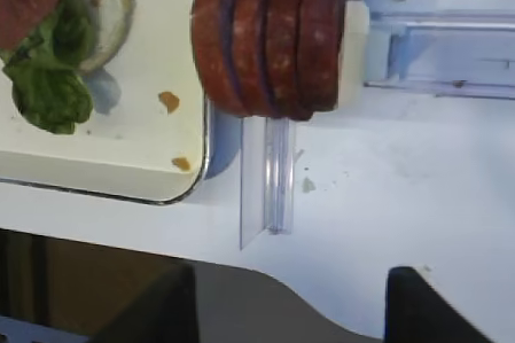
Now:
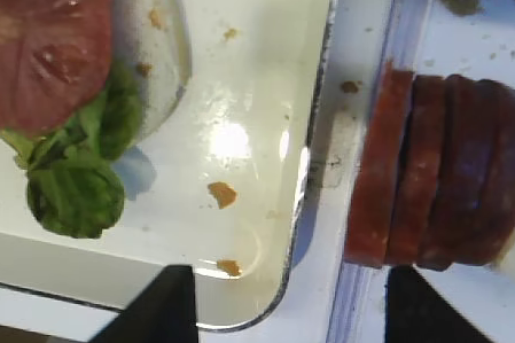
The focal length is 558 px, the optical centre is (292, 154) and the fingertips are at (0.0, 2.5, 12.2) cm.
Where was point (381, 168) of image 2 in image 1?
[206, 11]
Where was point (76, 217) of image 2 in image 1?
[48, 110]
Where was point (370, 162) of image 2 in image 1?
[199, 8]
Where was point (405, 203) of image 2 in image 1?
[236, 43]
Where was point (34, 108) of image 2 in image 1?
[12, 28]
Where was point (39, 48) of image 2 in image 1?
out of view
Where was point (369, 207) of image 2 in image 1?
[204, 43]
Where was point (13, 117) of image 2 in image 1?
out of view
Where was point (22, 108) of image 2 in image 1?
[4, 29]
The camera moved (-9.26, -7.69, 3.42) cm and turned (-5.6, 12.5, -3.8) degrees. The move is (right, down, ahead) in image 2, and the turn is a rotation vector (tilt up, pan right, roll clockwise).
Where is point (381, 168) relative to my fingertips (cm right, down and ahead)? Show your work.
Match in image 1: (206, 11)
Lens distortion: small
With the camera's turn undone = (206, 11) rotated by (5.6, -12.5, 3.8) degrees = (83, -70)
Shift in x = 83 - 381 = -298 px
Pixels from centre = 83 - 292 = -209 px
Depth = (focal length * move right - pixels from centre * move ahead) / shift = (558 * (-9.26) - (-209) * 3.42) / (-298) = (-5167.08 - (-714.78)) / (-298) = -4452.3 / (-298) = 14.9 cm
Right of the camera = (x - centre x) * depth / focal length = (381 - 292) * 14.9 / 558 = 2.4 cm
Down from the camera = (y - centre y) * depth / focal length = (168 - 154) * 14.9 / 558 = 0.4 cm
Offset = (right, down, depth) - fingertips = (2.4, 0.4, 14.9) - (0.0, 2.5, 12.2) = (2.4, -2.1, 2.7) cm
Would closing now pinch that exact spot? no
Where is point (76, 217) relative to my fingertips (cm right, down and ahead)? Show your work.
Match in image 1: (48, 110)
Lens distortion: small
With the camera's turn undone = (48, 110) rotated by (5.6, -12.5, 3.8) degrees = (-114, 21)
Shift in y = 21 - 217 = -196 px
Pixels from centre = 21 - 154 = -133 px
Depth = (focal length * move down - pixels from centre * move ahead) / shift = (558 * (-7.69) - (-133) * 3.42) / (-196) = (-4291.02 - (-454.86)) / (-196) = -3836.16 / (-196) = 19.6 cm
Right of the camera = (x - centre x) * depth / focal length = (76 - 292) * 19.6 / 558 = -7.6 cm
Down from the camera = (y - centre y) * depth / focal length = (217 - 154) * 19.6 / 558 = 2.2 cm
Offset = (right, down, depth) - fingertips = (-7.6, 2.2, 19.6) - (0.0, 2.5, 12.2) = (-7.6, -0.3, 7.4) cm
Would closing now pinch that exact spot? no
